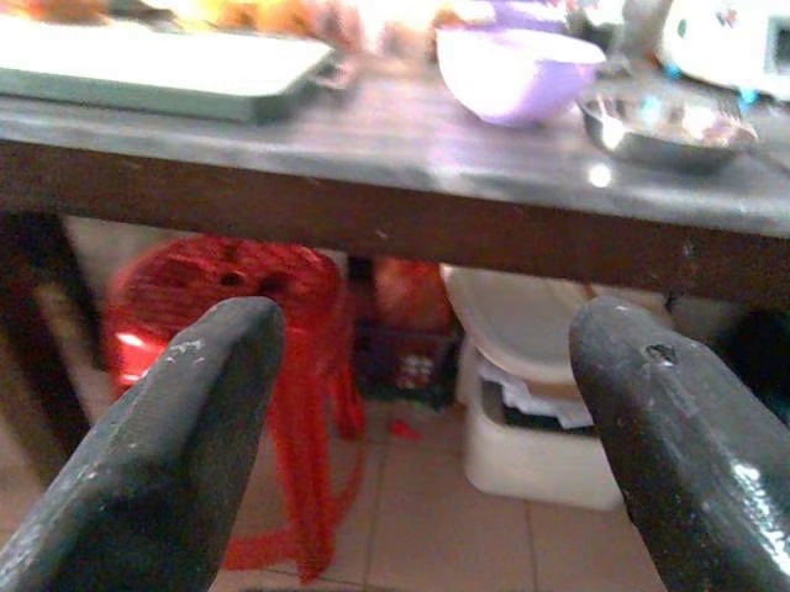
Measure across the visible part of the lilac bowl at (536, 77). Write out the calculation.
Physical size ~ 12.4 cm
Edges: (444, 76), (594, 79)
Apparent size = sqrt((594 - 444)**2 + (79 - 76)**2) = 150 px
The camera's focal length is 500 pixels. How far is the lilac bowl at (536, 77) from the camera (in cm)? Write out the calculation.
Distance from the camera = focal length * physical size / apparent size = 500 * 12.4 / 150 = 41.3 cm
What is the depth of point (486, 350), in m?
0.826
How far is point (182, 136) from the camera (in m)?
0.334
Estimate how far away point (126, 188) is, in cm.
36.4
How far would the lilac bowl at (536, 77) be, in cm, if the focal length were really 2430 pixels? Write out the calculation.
Distance from the camera = focal length * physical size / apparent size = 2430 * 12.4 / 150 = 200.9 cm
